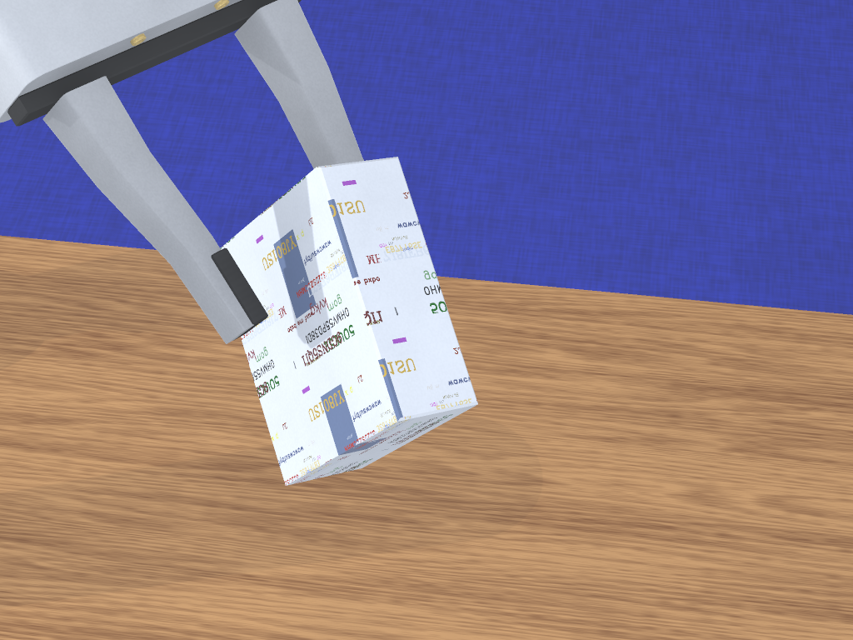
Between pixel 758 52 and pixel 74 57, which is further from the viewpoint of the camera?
pixel 758 52

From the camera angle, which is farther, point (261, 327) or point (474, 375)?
point (474, 375)

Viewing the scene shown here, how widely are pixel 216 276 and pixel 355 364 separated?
50 mm

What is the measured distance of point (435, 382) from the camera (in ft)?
1.904

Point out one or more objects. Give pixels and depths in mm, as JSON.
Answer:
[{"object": "box", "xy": [347, 322], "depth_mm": 584}]

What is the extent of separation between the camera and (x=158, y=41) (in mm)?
609

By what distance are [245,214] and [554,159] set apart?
387mm

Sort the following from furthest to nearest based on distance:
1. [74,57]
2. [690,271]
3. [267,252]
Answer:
[690,271] → [267,252] → [74,57]

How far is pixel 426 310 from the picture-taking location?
0.587m

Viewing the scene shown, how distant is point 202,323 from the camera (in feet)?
3.639

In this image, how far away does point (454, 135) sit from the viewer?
7.980 feet

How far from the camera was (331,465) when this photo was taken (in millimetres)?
616

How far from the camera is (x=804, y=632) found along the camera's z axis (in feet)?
3.128

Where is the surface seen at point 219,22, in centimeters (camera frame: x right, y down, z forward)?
(-6.6, -9.5, 62.3)

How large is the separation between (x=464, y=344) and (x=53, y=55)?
1.801ft

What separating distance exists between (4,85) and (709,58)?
2056 mm

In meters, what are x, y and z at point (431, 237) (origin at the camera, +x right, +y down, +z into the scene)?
(0.005, -0.096, 2.290)

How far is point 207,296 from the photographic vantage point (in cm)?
59.3
